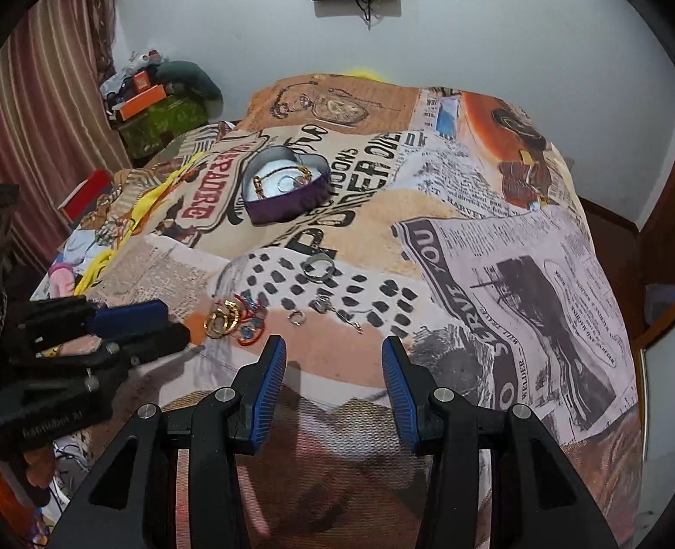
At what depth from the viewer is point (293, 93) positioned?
1.750 ft

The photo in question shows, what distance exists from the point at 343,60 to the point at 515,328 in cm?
144.8

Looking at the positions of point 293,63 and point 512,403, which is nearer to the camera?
point 512,403

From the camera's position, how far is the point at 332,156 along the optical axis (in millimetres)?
330

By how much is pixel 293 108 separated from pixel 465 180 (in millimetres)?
427

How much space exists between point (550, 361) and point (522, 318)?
0.136 feet

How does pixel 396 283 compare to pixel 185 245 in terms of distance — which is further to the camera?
pixel 185 245

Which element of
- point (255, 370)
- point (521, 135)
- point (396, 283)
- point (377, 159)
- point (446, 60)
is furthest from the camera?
point (446, 60)

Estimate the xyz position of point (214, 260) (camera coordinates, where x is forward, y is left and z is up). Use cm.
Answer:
(24.4, 12.0, 1.4)

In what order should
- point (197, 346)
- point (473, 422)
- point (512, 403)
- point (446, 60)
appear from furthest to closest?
1. point (446, 60)
2. point (197, 346)
3. point (512, 403)
4. point (473, 422)

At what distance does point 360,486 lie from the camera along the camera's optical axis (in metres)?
0.08

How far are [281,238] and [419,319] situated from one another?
5.15 inches

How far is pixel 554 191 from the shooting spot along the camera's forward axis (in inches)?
14.20

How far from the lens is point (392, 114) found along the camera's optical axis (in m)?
0.56

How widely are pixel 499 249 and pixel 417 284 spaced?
0.380 feet

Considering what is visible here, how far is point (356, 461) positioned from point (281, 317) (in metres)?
0.10

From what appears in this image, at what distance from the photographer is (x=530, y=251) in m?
0.22

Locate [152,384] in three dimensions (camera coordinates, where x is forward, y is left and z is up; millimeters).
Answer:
(120, 107, -64)

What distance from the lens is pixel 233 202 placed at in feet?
1.01

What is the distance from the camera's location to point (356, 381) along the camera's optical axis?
12.8 cm

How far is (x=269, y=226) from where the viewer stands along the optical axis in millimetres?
278

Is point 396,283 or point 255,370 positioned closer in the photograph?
point 255,370

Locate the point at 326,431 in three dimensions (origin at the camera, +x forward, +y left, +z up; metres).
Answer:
(0.105, 0.005, -0.069)
